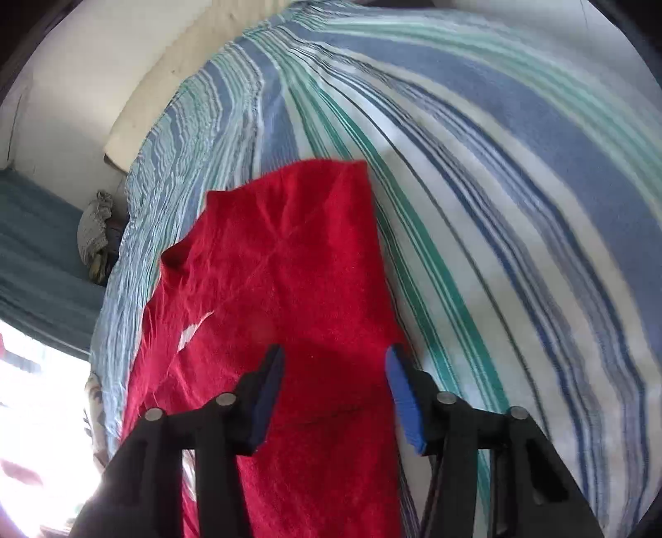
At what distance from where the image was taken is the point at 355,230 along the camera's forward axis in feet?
0.472

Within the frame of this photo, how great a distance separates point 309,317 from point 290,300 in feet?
0.068

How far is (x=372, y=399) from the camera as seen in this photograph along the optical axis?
4.60 inches

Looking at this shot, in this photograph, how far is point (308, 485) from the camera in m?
0.115

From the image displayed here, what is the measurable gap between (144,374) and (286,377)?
12.02 inches

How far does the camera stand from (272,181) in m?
0.215

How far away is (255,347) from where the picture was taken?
0.166m

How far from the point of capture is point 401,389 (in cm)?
8.9

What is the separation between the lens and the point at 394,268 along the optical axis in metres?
0.138

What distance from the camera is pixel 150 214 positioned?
2.329 feet

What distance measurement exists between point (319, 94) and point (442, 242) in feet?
0.905

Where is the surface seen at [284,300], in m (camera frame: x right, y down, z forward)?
(-0.032, 0.011, 0.164)

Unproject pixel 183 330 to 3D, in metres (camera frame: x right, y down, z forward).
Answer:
(-0.167, 0.052, 0.245)

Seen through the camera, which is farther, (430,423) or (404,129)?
(404,129)

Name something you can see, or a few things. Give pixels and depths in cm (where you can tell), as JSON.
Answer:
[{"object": "chest", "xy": [289, 265], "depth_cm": 17.2}, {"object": "teal curtain", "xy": [32, 248]}]

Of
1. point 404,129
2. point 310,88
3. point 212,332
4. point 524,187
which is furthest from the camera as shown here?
point 310,88

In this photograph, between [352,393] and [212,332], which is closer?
[352,393]

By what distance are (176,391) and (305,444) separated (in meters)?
0.182
